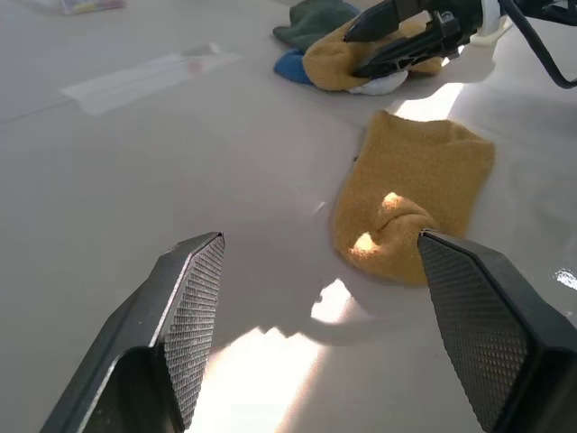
Operator: does the camera sit more than 8in from point (x=546, y=157)
1. No
2. Yes
Robot: 2
Operator: So how far away from us is point (x=203, y=256) in this picture?
1. 3in
2. 2in
Robot: 1
Operator: Next: point (x=282, y=77) or point (x=426, y=120), which is closer to the camera?
1. point (x=426, y=120)
2. point (x=282, y=77)
Robot: 1
Operator: How far apart are point (x=203, y=256) and point (x=426, y=120) in real space, point to point?
1. 1in
2. 5in
3. 3in
4. 10in
Robot: 4
Operator: Find the real distance, not the image one, between point (x=282, y=77) and point (x=528, y=149).
1. 20in
2. 13in
3. 8in
Robot: 3
